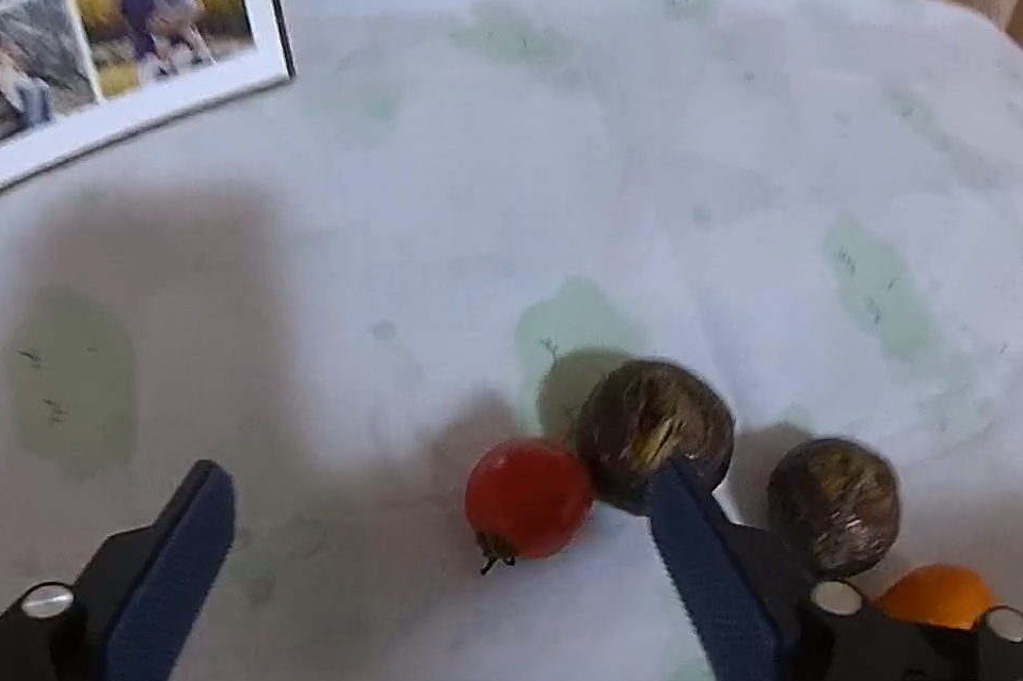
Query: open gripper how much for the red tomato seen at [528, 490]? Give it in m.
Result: The red tomato seen at [528, 490]: about 0.028 m.
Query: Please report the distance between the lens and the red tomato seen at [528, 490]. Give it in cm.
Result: The red tomato seen at [528, 490] sits about 13.7 cm away.
